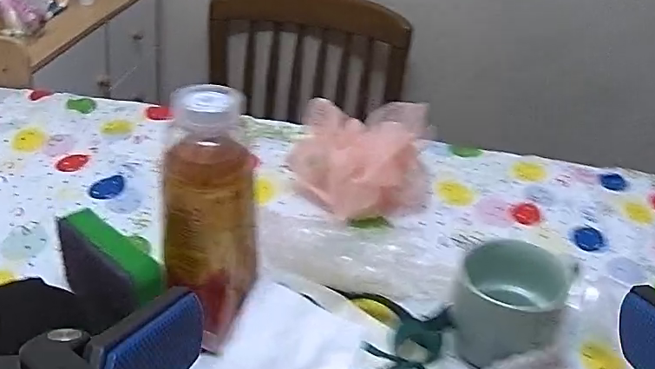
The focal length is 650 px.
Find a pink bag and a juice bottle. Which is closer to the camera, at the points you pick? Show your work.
Pink bag: at (353, 168), depth ≈ 60.2 cm
Juice bottle: at (208, 168), depth ≈ 38.5 cm
Depths: 38.5 < 60.2
Answer: juice bottle
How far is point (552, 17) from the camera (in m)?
1.412
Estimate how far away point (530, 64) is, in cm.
145.5
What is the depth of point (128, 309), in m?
0.401
